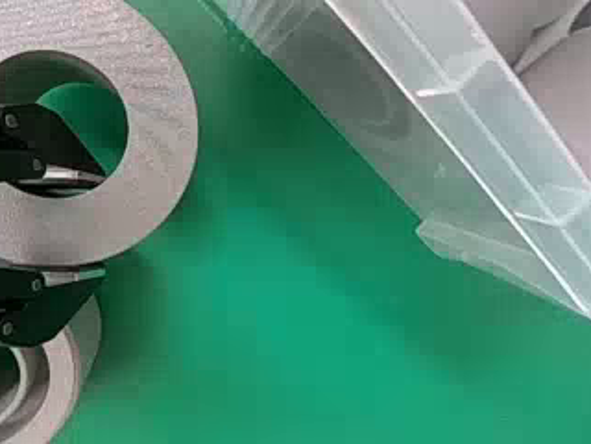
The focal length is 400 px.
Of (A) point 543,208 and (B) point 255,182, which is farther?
(B) point 255,182

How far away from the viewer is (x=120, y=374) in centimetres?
22.6

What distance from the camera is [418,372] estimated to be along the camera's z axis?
281 millimetres

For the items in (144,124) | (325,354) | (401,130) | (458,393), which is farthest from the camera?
(458,393)

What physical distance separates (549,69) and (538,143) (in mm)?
55

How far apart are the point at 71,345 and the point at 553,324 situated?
32.0cm

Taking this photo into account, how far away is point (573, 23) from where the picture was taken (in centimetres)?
21.3

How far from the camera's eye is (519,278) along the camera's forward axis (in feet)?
0.585

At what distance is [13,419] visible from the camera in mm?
168

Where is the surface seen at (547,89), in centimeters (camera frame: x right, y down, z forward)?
(8.1, -4.3, 13.4)

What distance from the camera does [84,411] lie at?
225 millimetres

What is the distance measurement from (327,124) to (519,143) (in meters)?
0.141

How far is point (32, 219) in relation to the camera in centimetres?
13.1

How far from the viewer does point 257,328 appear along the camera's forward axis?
24.3 cm

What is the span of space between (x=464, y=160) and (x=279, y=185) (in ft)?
0.427

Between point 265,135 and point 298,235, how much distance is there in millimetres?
62

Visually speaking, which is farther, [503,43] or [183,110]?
[503,43]

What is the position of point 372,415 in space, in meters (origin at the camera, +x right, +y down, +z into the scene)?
(0.052, 0.134, 0.278)

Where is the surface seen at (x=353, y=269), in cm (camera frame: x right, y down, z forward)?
(3.6, 3.0, 25.4)

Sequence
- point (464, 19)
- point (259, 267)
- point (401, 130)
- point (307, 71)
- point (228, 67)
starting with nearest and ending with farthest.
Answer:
point (464, 19)
point (401, 130)
point (307, 71)
point (228, 67)
point (259, 267)

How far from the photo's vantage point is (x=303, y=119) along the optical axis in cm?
22.8

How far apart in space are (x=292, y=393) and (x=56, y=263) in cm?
17.7

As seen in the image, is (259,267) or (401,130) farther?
(259,267)
